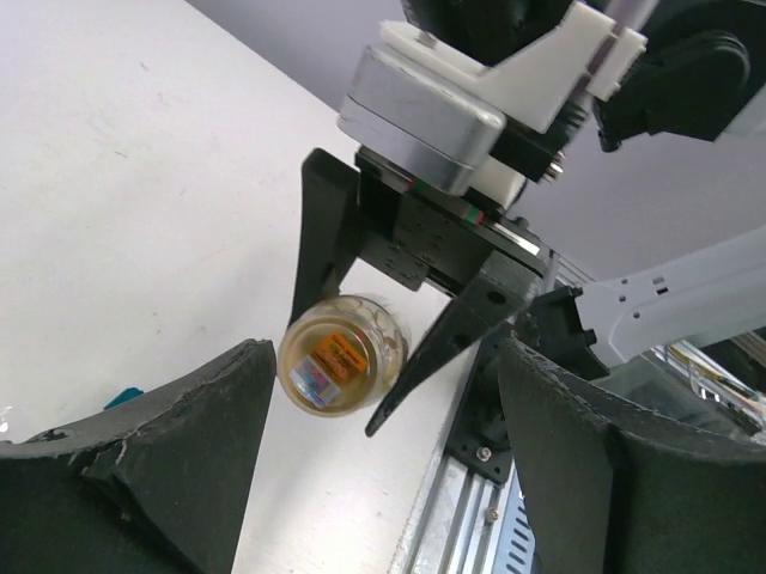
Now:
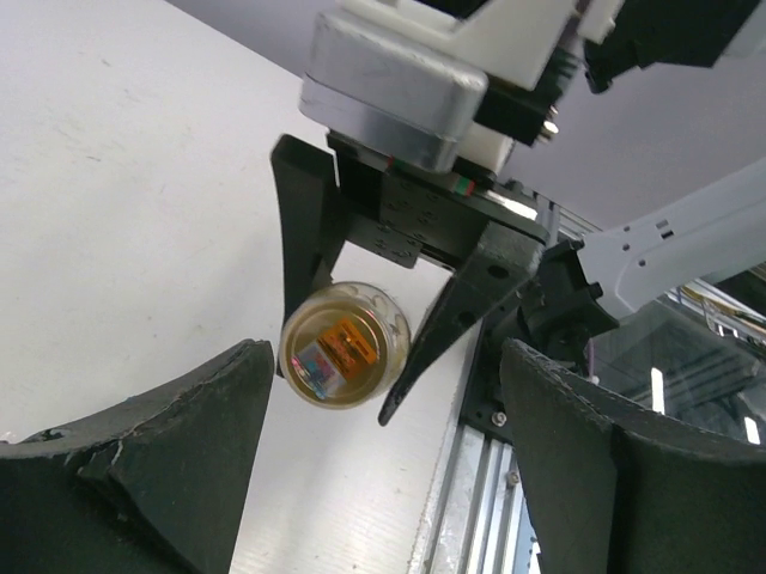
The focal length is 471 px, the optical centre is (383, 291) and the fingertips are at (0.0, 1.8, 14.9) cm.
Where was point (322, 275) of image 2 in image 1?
[331, 285]
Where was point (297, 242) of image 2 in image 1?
[313, 248]
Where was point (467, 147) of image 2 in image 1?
[481, 180]
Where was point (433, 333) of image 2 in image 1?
[429, 351]
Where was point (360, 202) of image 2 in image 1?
[377, 221]
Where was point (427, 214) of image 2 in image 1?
[438, 238]
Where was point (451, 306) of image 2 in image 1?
[449, 327]
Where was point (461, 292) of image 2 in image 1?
[460, 314]
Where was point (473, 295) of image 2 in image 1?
[470, 318]
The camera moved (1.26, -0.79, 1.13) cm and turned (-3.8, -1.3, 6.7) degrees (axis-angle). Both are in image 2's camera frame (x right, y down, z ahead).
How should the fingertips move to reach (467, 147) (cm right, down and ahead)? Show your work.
Same point in image 1: (481, 180)
Lens distortion: small
Corrected for the turn = (481, 180) rotated by (3.8, 1.3, -6.7) degrees = (478, 134)
Disparity in y = 134 − 147 = -13 px
Pixels from centre = 134 − 291 = -157 px
Depth = (focal length × move down − pixels from centre × move ahead) / disparity = (471 × (-0.79) − (-157) × 1.13) / (-13) = (-372.09 − (-177.41)) / (-13) = -194.68 / (-13) = 15.0 cm
Right of the camera = (x − centre x) × depth / focal length = (467 − 383) × 15.0 / 471 = 2.7 cm
Down from the camera = (y − centre y) × depth / focal length = (147 − 291) × 15.0 / 471 = -4.6 cm
Offset = (right, down, depth) − fingertips = (2.7, -4.6, 15.0) − (0.0, 1.8, 14.9) = (2.7, -6.4, 0.1) cm
If I closed now, would that point be between the fingertips? no
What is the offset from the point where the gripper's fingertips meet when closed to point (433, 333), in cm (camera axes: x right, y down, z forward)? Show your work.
Same point in image 1: (429, 351)
Lens distortion: small
Corrected for the turn = (429, 351) rotated by (3.8, 1.3, -6.7) degrees = (444, 313)
Disparity in y = 313 − 333 = -20 px
Pixels from centre = 313 − 291 = 22 px
Depth = (focal length × move down − pixels from centre × move ahead) / disparity = (471 × (-0.79) − 22 × 1.13) / (-20) = (-372.09 − 24.86) / (-20) = -396.95 / (-20) = 19.8 cm
Right of the camera = (x − centre x) × depth / focal length = (433 − 383) × 19.8 / 471 = 2.1 cm
Down from the camera = (y − centre y) × depth / focal length = (333 − 291) × 19.8 / 471 = 1.8 cm
Offset = (right, down, depth) − fingertips = (2.1, 1.8, 19.8) − (0.0, 1.8, 14.9) = (2.1, 0.0, 4.9) cm
If I closed now, would that point be between the fingertips? no
